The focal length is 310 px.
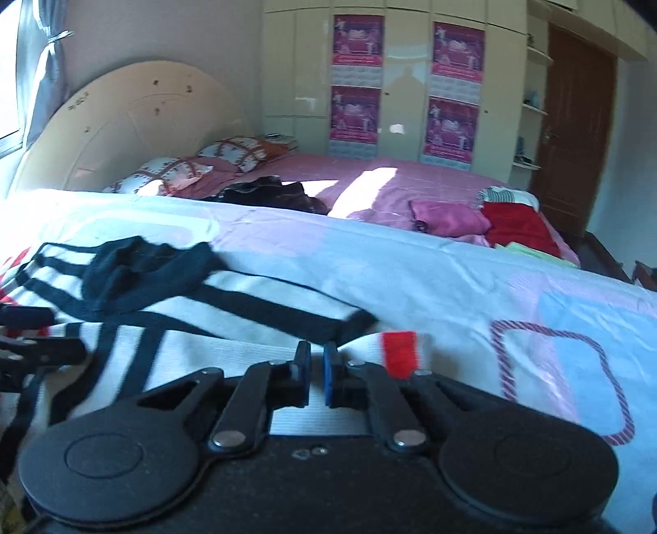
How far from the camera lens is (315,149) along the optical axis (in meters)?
2.360

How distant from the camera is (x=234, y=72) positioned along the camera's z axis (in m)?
1.779

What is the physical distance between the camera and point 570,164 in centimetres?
202.4

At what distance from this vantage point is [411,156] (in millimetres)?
2168

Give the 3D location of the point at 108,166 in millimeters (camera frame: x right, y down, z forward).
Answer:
(-973, -521, 1081)

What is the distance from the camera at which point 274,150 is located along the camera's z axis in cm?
175.8

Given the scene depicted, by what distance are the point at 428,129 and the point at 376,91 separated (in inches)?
18.99

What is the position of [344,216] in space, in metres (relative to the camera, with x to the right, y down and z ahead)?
(0.069, -0.199, 0.937)

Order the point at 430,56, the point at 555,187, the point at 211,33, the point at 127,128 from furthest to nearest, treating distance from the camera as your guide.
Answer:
the point at 555,187 → the point at 430,56 → the point at 211,33 → the point at 127,128

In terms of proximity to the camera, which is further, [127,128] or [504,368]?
[127,128]

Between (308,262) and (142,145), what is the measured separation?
4.847ft

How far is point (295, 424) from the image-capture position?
0.376ft

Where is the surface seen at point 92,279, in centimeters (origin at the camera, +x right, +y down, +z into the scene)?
(-21.1, -0.1, 22.5)

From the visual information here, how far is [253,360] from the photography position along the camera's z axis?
15.6 centimetres

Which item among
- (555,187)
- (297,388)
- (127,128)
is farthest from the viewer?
(555,187)

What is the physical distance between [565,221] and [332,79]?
2.555 m

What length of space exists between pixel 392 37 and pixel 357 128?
31.64 inches

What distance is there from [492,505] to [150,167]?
1383 mm

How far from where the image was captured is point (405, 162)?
5.526 ft

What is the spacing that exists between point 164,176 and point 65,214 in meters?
0.776

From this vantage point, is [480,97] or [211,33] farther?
[480,97]

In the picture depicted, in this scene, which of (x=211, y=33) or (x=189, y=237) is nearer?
(x=189, y=237)

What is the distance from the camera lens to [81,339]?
0.479 ft
